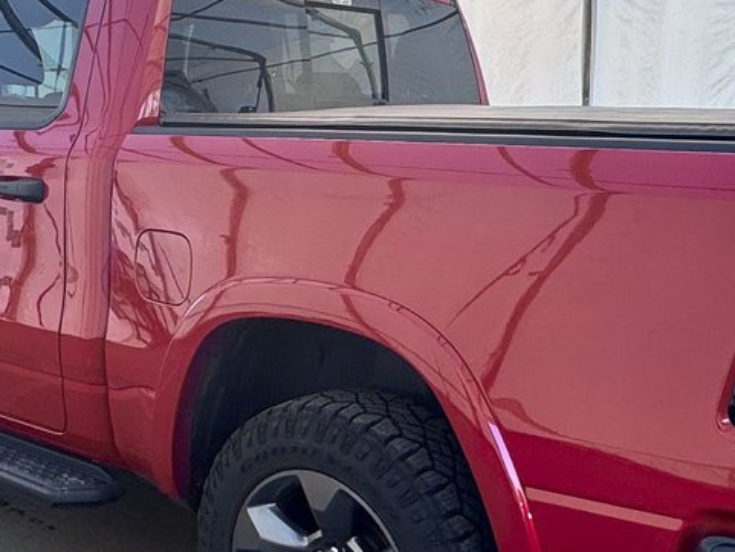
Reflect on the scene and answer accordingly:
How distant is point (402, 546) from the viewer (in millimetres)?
2364

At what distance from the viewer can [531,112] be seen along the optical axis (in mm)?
2769

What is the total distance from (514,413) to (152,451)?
3.70 feet

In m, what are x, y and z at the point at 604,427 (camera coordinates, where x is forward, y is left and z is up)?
(2.07, -0.44, -0.28)

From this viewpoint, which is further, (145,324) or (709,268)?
(145,324)

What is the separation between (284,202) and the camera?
253cm

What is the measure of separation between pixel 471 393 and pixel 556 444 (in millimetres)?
199

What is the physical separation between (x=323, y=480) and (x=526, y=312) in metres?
0.67

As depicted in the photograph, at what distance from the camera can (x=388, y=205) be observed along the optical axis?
7.72 ft

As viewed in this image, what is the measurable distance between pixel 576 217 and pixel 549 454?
46cm

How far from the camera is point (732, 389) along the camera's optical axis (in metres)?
1.93

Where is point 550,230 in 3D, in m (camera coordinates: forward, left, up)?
(2.11, -0.34, 0.08)

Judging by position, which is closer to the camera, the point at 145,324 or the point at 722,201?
the point at 722,201

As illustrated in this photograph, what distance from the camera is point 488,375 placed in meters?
2.21

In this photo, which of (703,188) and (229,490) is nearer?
(703,188)

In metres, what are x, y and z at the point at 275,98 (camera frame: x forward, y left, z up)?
(3.40, 0.27, 0.53)

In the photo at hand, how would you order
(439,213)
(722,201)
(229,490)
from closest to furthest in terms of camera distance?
(722,201) < (439,213) < (229,490)

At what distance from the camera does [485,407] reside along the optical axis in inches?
87.2

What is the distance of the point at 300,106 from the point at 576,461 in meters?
1.73

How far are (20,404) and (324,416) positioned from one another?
1.23 meters

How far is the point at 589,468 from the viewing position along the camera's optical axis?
2107 mm

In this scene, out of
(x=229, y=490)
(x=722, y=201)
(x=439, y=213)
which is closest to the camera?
(x=722, y=201)

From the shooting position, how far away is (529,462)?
218cm
